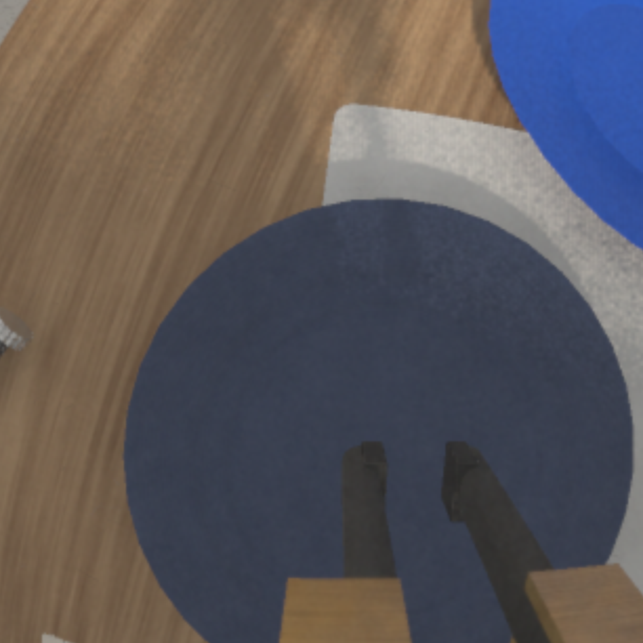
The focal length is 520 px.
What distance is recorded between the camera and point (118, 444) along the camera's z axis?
0.739 ft

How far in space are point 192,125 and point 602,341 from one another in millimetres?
219

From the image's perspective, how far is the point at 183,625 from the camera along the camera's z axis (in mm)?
214

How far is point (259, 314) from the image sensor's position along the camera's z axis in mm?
220

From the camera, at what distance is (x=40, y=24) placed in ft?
0.846

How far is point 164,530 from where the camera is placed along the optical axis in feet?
0.672

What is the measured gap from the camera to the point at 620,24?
0.244 m

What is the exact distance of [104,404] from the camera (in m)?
0.228

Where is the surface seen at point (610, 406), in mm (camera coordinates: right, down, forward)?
(130, 35, 206)

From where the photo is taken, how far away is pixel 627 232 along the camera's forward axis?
21.5 cm

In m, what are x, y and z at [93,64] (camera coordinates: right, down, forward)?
(-0.127, -0.149, 0.251)
